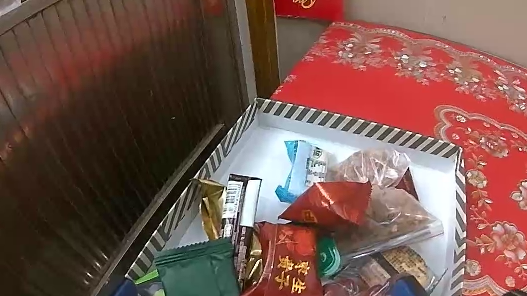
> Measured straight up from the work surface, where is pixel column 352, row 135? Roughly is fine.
2 cm.
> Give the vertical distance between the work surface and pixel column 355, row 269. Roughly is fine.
2 cm.
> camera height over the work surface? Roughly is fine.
22 cm.
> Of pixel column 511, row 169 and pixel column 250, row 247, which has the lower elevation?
Pixel column 511, row 169.
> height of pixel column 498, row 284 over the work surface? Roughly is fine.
0 cm.
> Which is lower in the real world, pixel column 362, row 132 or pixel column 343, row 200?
Pixel column 362, row 132.
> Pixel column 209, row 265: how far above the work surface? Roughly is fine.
4 cm.
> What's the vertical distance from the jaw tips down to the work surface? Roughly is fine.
10 cm.
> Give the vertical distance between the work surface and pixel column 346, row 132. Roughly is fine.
2 cm.
